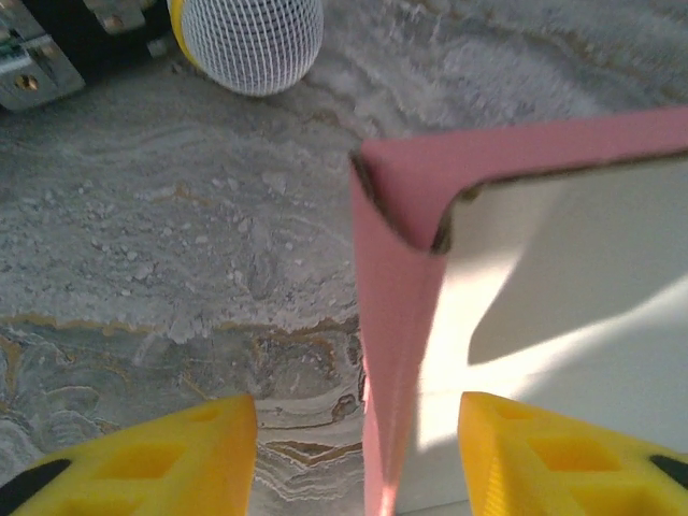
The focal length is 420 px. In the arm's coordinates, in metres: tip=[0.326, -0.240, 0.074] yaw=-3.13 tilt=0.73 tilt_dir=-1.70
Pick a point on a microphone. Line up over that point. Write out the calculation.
Microphone: pixel (256, 47)
Spot straight below the gripper: (334, 403)
Error right in the image ≈ -0.030 m
Error up in the image ≈ 0.109 m
Image right, in the arm's axes = (cos(yaw), sin(yaw)) = (cos(-3.13), sin(-3.13)) = (-1.000, -0.012)
Image up, in the arm's axes = (-sin(yaw), cos(yaw)) = (0.012, -1.000)
Move = error right · image right + error up · image up = -0.030 · (-1.000, -0.012) + 0.109 · (0.012, -1.000) = (0.031, -0.109) m
New position = tip + move = (0.326, -0.240) + (0.031, -0.109) = (0.357, -0.349) m
Length of the move = √(0.031² + (-0.109)²) = 0.113 m
Lined up already (within 0.02 m)? 0.113 ≥ 0.02, so no
